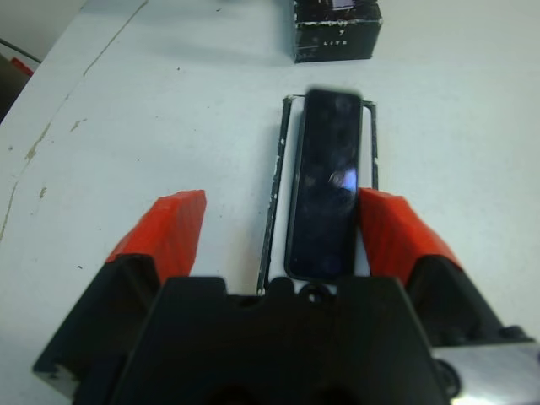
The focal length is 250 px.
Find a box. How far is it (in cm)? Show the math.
Location: (334, 29)
Edges: (294, 31), (379, 31)
Size in the image = 379 - 294 = 85 px
Physical size ~ 5.5 cm
Depth = focal length * physical size / size in the image = 250 * 5.5 / 85 = 16.2 cm
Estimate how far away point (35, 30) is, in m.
0.516
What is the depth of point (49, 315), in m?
0.121
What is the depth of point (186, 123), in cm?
16.1
